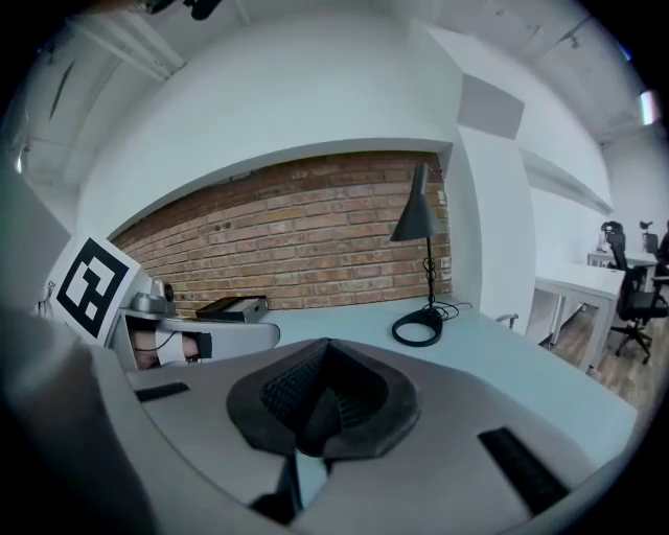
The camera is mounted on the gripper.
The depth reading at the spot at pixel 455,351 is 30.1 centimetres.
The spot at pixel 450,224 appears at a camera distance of 63.1 centimetres.
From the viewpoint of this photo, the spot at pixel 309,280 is 70.0 centimetres away.
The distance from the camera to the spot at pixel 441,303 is 58.6 centimetres.
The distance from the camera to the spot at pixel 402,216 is 39.7 centimetres.
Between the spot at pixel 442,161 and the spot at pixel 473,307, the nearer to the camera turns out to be the spot at pixel 473,307.
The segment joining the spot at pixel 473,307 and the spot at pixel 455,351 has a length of 30.2 centimetres.
